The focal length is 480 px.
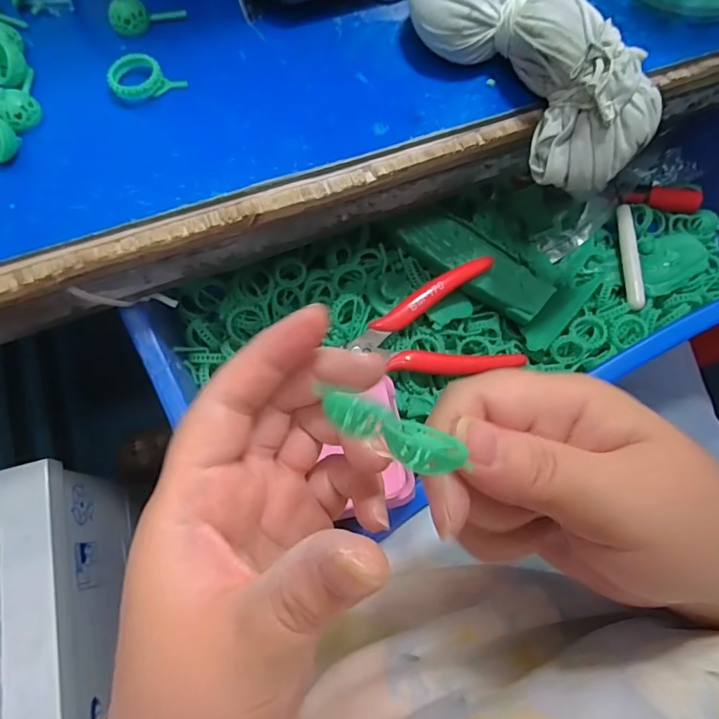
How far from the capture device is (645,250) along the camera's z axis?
0.350 meters

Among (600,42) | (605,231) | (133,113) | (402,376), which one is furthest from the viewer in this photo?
(605,231)

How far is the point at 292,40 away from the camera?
25.9 centimetres

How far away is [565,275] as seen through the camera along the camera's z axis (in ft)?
1.157

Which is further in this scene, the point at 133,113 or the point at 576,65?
the point at 133,113

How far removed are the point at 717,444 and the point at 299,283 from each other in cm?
34.6

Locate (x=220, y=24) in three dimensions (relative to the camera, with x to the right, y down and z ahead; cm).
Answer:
(-7.6, -18.4, 26.5)

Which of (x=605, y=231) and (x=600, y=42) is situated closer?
(x=600, y=42)

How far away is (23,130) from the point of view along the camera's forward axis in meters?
0.234

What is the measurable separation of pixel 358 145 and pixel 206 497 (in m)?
0.181

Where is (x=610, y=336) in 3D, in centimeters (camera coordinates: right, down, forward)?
(17.1, -1.6, 32.7)

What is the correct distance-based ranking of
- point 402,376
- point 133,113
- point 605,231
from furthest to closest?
point 605,231 → point 402,376 → point 133,113

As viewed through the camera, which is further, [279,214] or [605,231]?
[605,231]

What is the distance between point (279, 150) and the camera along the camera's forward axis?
23.5cm

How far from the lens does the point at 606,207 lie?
1.168 feet

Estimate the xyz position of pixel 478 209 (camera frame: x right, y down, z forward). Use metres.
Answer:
(0.087, -0.111, 0.353)

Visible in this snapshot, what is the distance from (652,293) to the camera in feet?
1.115

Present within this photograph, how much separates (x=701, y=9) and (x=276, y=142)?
0.235m

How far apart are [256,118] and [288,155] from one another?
1.08 inches

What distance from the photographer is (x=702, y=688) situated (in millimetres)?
141

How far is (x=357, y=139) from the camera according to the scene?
0.780 ft

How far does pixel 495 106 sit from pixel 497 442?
191mm

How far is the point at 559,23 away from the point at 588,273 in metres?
0.185
